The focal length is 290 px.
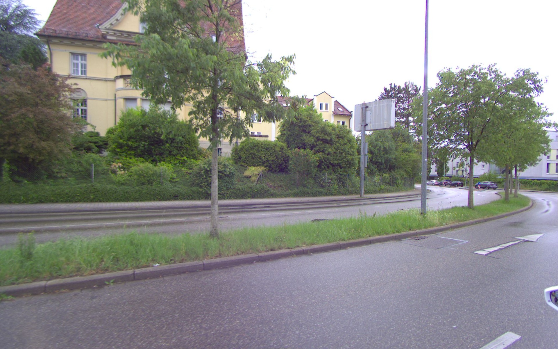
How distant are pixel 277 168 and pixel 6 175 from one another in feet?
49.5

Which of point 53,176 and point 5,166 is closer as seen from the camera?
point 5,166

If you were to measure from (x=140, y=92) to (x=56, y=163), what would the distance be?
1173 centimetres

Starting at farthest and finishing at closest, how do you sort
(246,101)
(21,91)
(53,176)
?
(53,176)
(21,91)
(246,101)

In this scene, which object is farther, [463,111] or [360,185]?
[360,185]

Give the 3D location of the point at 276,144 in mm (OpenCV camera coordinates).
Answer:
(-327, -2267, 21195)

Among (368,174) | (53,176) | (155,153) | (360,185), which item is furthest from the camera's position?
(368,174)

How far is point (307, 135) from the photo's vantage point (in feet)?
74.9

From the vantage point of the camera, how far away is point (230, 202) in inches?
573

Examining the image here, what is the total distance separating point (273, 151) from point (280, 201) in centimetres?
560

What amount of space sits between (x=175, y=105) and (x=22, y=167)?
494 inches

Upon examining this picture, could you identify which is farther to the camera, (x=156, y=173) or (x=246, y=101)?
(x=156, y=173)

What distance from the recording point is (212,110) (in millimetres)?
5581

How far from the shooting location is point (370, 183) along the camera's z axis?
1096 inches

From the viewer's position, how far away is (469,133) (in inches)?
454

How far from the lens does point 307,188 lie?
20495 millimetres

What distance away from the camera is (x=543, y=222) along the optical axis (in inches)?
407

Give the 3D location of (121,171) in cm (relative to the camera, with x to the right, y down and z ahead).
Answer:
(-846, -26, 1513)

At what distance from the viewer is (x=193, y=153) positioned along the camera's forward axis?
18.5m

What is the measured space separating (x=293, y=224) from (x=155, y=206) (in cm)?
798

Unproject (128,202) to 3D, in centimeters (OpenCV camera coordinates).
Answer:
(-673, 112, 1266)

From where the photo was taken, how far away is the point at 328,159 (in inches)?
898

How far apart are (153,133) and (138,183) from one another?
3.07m
